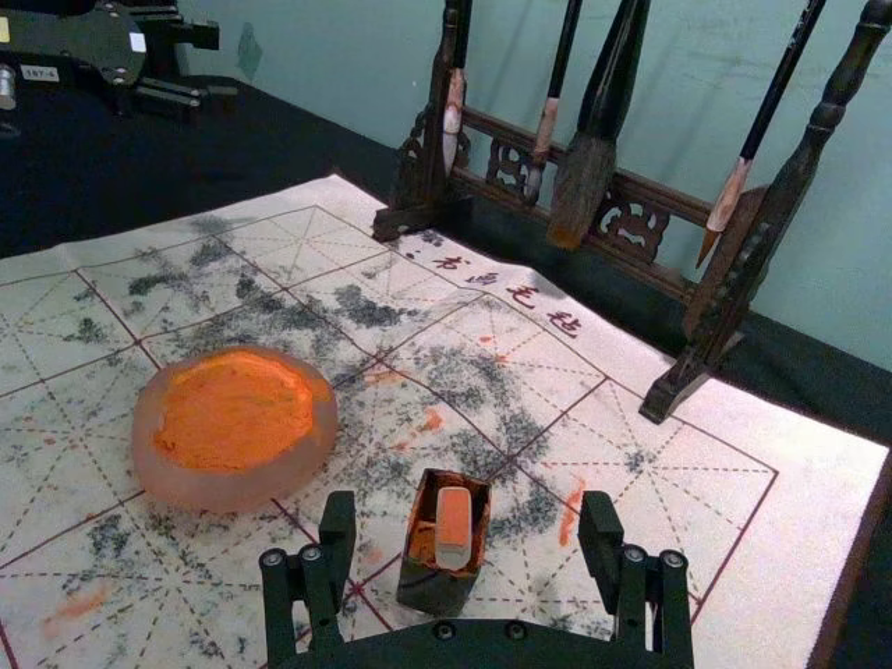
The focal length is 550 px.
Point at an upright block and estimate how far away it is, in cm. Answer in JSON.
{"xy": [452, 526], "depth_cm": 17.3}
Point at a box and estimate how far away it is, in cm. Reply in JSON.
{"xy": [436, 591], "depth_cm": 19.3}
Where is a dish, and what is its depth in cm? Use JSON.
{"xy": [237, 417], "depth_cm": 26.1}
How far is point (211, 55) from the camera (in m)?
0.823
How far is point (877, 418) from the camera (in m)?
0.323
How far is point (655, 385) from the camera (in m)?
0.302
